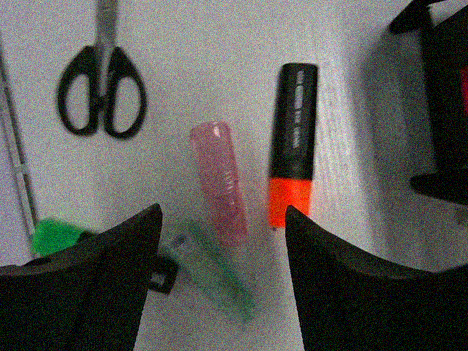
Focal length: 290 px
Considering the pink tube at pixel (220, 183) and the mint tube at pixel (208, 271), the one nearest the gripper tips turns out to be the pink tube.
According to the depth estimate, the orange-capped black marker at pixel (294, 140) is 18.0 cm from the camera.
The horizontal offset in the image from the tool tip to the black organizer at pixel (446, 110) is 12.6 cm to the right.
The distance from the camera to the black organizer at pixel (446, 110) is 16.0 cm.
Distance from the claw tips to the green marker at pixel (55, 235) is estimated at 13.3 cm.
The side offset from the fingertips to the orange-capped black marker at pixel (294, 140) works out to 4.4 cm to the right.
